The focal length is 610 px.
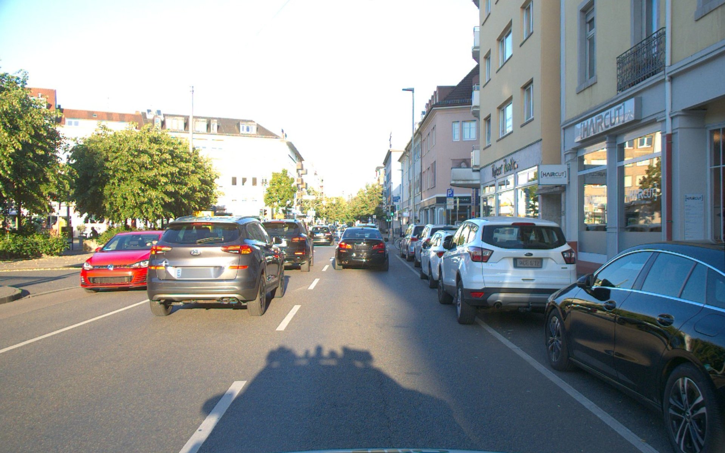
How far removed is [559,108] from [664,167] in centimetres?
928

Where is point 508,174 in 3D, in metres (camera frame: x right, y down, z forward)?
(6.25, -2.04, 27.24)

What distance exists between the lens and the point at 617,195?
53.0ft

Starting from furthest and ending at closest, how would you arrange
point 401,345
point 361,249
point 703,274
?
1. point 361,249
2. point 401,345
3. point 703,274

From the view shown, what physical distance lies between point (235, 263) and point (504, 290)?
419 centimetres

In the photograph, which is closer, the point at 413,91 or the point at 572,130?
the point at 572,130

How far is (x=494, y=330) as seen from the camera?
9.18 meters

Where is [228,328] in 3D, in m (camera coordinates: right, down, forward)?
(-2.12, 1.53, 9.20)

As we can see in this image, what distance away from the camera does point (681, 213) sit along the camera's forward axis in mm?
12622

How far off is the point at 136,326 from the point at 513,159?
1976 cm

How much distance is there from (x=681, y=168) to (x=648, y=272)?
8.83 metres

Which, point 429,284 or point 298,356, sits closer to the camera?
point 298,356

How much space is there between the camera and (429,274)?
16.3m

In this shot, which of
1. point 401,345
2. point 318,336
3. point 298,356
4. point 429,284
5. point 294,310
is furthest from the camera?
point 429,284

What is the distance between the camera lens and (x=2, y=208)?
26349 millimetres

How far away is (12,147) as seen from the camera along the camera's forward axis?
23553mm

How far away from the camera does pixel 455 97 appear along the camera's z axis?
52.4m

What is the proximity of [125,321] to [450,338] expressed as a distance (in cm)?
516

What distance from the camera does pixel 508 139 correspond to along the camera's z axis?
27122 millimetres

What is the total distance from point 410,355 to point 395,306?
14.5ft

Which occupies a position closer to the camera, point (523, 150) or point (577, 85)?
point (577, 85)

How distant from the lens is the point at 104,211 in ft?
110

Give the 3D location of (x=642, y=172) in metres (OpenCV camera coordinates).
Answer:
(8.78, -1.54, 19.53)
